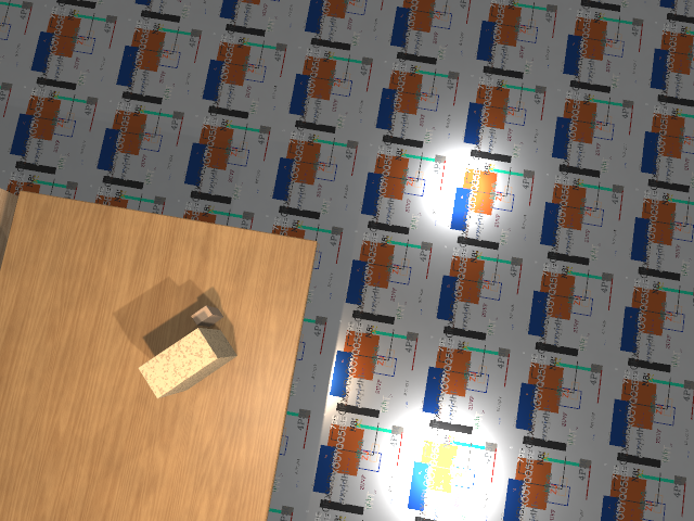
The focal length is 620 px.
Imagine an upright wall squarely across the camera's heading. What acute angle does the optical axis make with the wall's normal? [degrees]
82°
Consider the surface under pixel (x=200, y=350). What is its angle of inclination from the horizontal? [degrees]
0°
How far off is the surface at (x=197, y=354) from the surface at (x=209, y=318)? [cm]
12 centimeters
